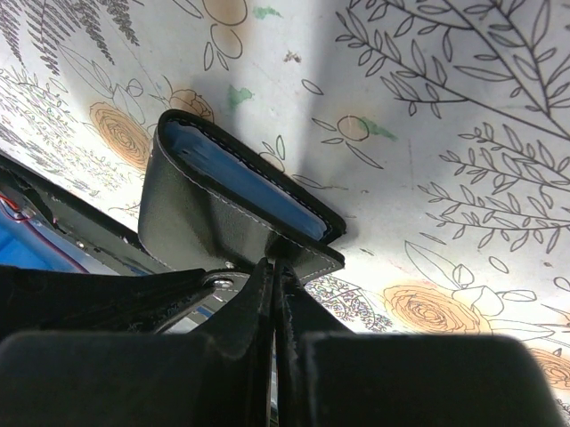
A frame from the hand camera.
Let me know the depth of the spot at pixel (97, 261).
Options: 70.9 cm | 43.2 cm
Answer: 43.2 cm
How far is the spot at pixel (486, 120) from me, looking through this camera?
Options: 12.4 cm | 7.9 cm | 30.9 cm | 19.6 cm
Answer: 7.9 cm
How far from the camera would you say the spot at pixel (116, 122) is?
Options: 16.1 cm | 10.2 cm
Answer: 16.1 cm
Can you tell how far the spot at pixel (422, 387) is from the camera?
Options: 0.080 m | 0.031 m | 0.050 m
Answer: 0.031 m
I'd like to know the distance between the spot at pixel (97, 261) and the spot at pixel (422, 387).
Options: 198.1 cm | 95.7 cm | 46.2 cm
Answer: 46.2 cm
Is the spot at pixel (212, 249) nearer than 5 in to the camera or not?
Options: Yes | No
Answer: No
